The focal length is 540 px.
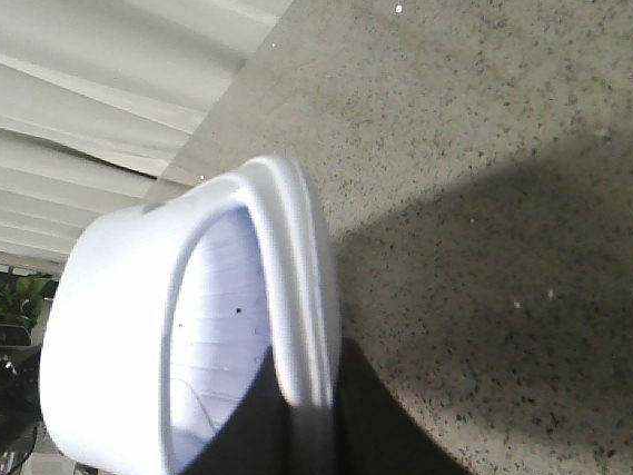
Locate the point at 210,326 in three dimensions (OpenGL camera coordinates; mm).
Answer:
(-34, -28, -174)

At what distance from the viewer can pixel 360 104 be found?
0.377 meters

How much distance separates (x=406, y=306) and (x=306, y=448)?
20.1cm

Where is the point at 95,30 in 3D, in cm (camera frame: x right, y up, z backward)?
(-26.0, 24.3, -64.4)

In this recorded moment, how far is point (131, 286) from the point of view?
13.0 centimetres

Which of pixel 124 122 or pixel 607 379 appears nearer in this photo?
pixel 607 379

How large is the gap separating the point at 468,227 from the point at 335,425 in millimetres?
185

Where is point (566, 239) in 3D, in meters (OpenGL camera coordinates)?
(0.094, -0.001, -0.206)

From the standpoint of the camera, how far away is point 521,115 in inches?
9.55

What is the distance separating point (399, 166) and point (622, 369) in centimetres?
17.1

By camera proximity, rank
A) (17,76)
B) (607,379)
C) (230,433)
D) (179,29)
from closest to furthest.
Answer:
1. (230,433)
2. (607,379)
3. (179,29)
4. (17,76)

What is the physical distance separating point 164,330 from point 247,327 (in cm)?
5.0

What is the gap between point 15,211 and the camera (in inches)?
50.54

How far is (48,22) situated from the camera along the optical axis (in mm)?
634

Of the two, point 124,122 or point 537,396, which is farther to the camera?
point 124,122

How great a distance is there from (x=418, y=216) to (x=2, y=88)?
710 millimetres

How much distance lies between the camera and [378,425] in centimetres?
8.0

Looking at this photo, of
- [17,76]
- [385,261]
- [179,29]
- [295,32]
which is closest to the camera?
[385,261]

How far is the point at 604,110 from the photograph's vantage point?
206mm

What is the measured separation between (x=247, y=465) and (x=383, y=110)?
0.994 ft

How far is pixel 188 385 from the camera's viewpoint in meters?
0.171

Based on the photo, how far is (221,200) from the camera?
0.120m

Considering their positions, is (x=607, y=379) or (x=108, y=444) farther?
(x=607, y=379)
